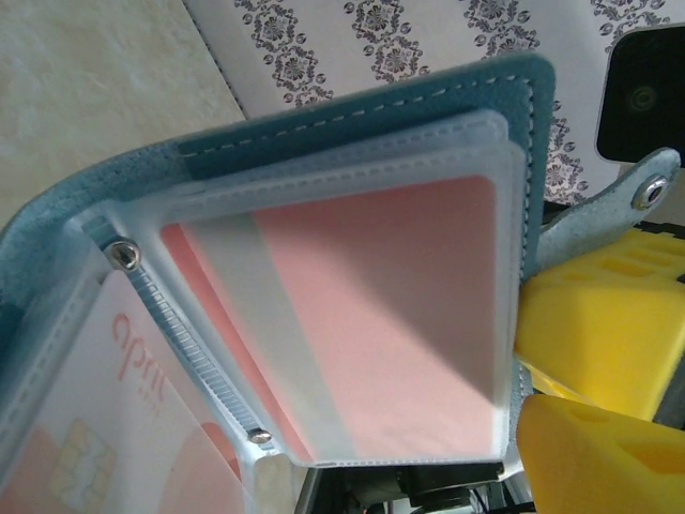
Q: is the pink card at pixel (417, 311) right of the gripper? Yes or no?
A: yes
Q: Tell me whether the printed card at pixel (119, 429) is left or right of the snap at pixel (650, 193) in the image.
A: left
Q: To reach the snap at pixel (650, 193), which way would the credit cards at pixel (353, 354) need to slide across the image, right or left?
A: right
Q: The pink card at pixel (417, 311) won't move. To reach it, does the printed card at pixel (119, 429) go up or down in the image?
A: up
Q: To get to the credit cards at pixel (353, 354), does the snap at pixel (650, 193) need to travel up or down in the frame?
A: down
